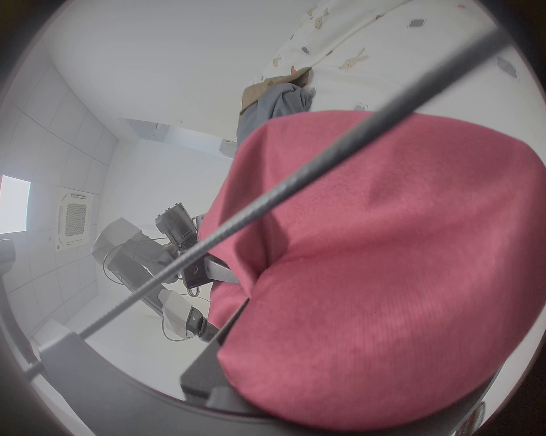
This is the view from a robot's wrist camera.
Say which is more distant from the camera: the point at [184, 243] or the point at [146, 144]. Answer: the point at [146, 144]
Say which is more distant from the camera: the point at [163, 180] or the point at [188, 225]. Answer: the point at [163, 180]
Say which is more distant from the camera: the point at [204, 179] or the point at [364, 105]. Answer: the point at [204, 179]
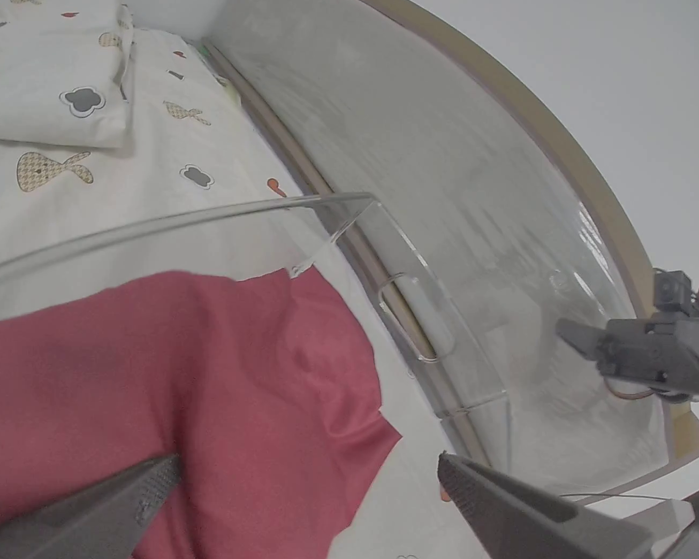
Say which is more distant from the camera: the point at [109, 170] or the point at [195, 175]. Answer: the point at [195, 175]
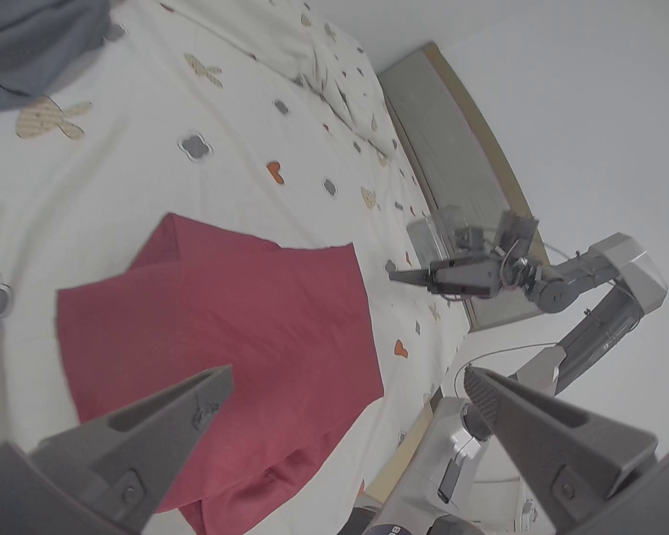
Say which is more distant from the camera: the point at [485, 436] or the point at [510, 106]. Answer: the point at [510, 106]
